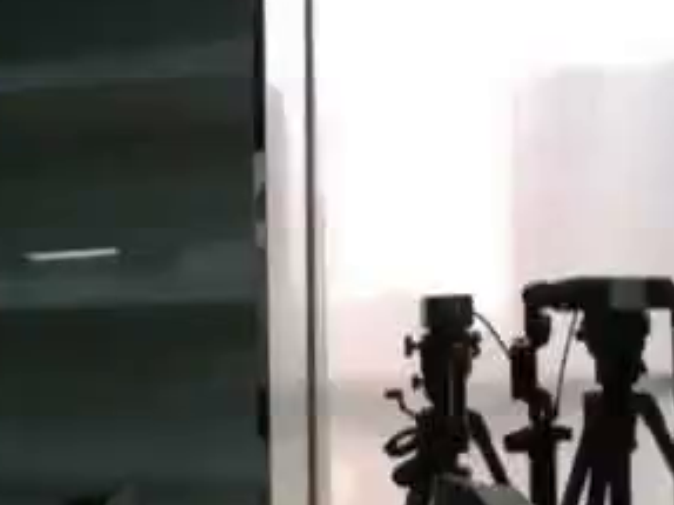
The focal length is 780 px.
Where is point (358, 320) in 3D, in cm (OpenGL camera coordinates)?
(4.0, -14.0, -158.9)

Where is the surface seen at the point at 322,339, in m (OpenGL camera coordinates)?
(-0.030, -0.173, -1.535)

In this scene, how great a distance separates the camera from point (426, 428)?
1172 millimetres

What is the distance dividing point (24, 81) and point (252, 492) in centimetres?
75.7

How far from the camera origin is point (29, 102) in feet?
4.19

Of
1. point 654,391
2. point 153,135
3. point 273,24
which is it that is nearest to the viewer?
point 273,24

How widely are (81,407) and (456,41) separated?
1.06 metres

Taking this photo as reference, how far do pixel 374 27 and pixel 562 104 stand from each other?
0.41 meters

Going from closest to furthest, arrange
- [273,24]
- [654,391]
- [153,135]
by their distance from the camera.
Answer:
1. [273,24]
2. [654,391]
3. [153,135]

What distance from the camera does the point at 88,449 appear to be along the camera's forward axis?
4.699ft

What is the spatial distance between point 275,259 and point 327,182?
2.041 feet

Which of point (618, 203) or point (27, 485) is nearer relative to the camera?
point (27, 485)

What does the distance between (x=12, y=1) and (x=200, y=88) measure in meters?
0.59

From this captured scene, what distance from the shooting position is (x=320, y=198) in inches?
63.20

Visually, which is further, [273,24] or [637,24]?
[637,24]

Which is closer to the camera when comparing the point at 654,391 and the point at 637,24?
the point at 654,391

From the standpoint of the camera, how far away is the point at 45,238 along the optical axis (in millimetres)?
1536

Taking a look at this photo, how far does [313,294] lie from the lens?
1.54 meters

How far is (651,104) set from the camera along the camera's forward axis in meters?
1.65

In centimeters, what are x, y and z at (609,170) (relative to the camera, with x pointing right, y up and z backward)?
(54.2, 16.0, -163.4)

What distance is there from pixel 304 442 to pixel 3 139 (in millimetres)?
814

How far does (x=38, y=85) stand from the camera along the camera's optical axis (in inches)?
47.67

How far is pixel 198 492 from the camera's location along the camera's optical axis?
1.28m
